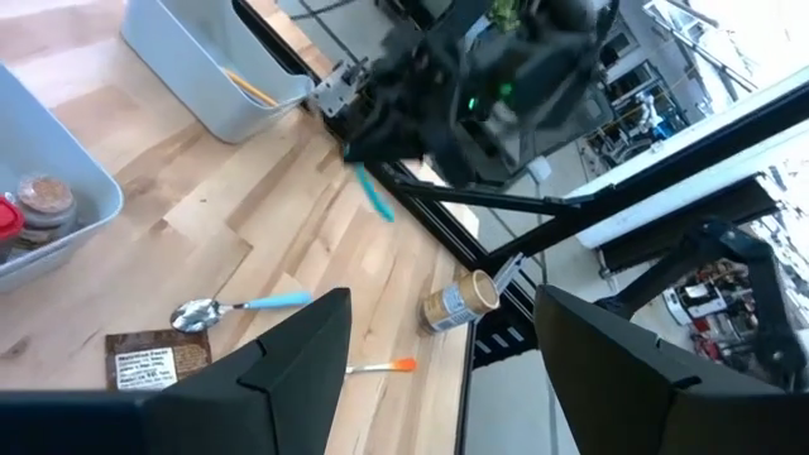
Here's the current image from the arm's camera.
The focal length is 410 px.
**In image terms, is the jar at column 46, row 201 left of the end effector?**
Yes

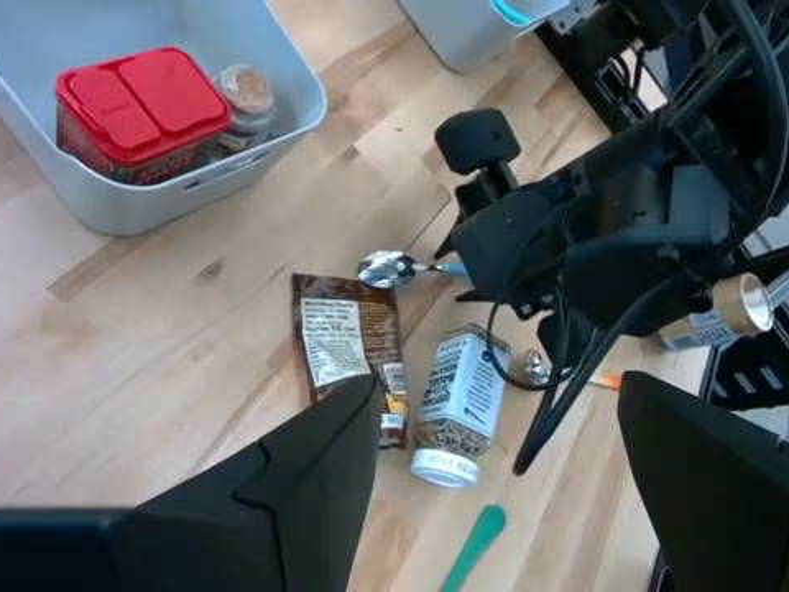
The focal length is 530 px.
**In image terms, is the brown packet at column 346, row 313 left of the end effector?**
Yes

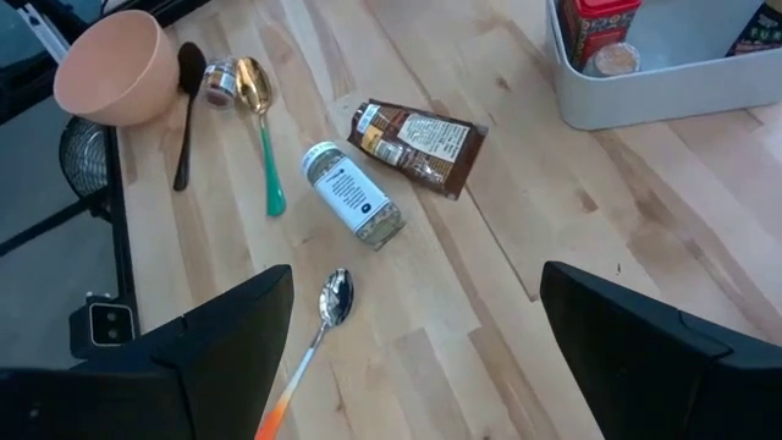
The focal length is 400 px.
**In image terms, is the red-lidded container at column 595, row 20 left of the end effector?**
No

